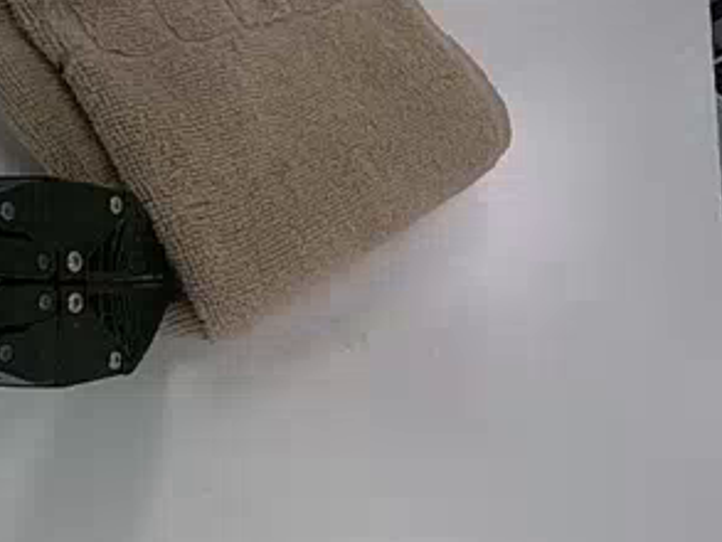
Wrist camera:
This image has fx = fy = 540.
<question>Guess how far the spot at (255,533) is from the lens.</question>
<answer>20.0 centimeters</answer>
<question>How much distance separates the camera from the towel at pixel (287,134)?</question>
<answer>22.4 centimeters</answer>
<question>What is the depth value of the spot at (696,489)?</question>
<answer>32.1 centimeters</answer>
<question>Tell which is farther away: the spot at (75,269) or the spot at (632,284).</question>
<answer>The spot at (632,284)</answer>
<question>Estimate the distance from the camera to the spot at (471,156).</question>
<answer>27.0 centimeters</answer>
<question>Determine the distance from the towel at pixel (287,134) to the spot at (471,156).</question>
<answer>9.8 centimeters</answer>
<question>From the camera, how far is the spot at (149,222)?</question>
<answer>18.5 centimeters</answer>
